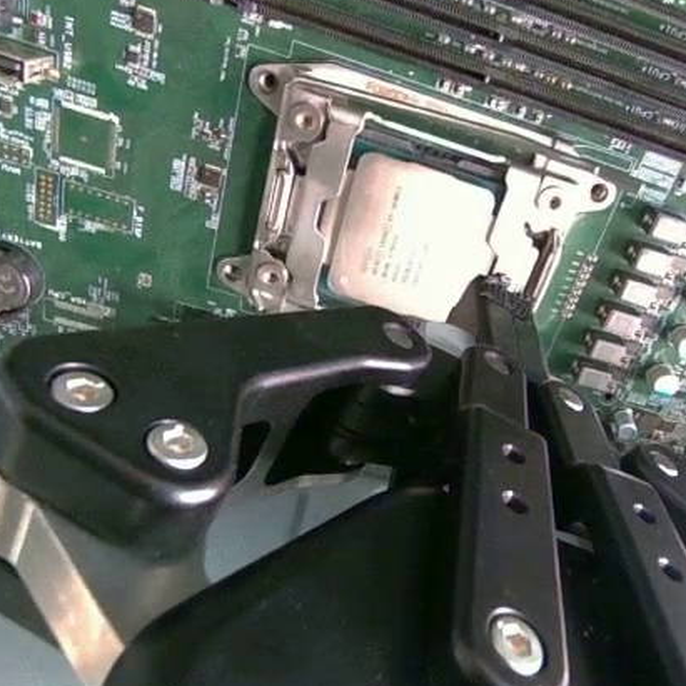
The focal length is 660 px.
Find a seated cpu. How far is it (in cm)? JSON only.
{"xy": [411, 244], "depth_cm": 18.5}
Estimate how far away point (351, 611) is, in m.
0.07
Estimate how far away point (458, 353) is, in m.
0.13
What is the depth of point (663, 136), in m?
0.18
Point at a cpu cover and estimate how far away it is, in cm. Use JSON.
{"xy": [571, 197], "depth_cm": 18.2}
